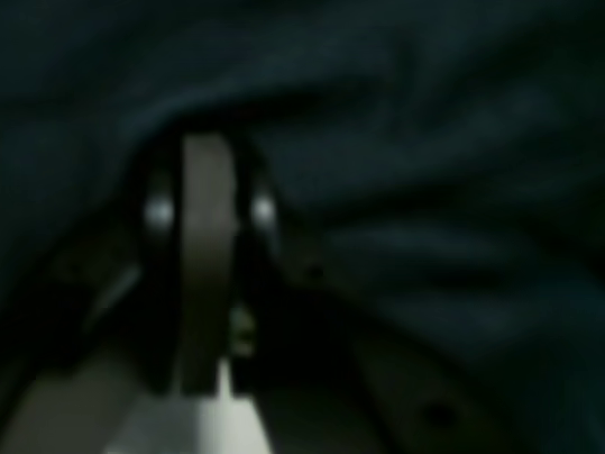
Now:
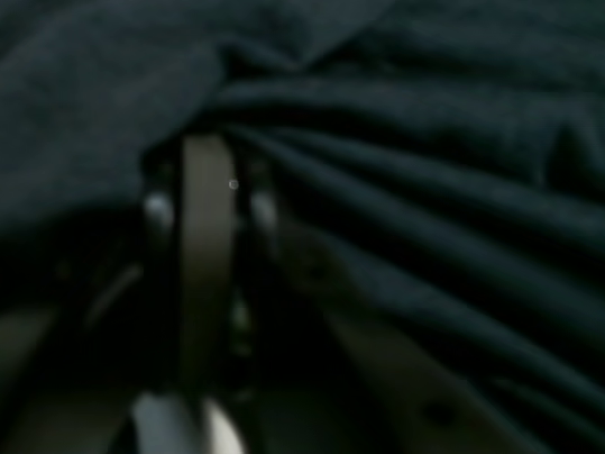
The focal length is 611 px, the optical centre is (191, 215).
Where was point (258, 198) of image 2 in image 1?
on the gripper
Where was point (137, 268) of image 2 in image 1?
on the gripper
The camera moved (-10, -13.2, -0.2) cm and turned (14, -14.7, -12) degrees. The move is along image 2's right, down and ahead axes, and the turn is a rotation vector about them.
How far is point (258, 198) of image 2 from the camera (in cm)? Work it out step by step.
Match in image 1: it moves with the camera, so can't triangulate
Depth by eye ≈ 9.8 cm
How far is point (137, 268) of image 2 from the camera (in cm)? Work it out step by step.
Match in image 1: it moves with the camera, so can't triangulate
Depth by eye ≈ 8.8 cm
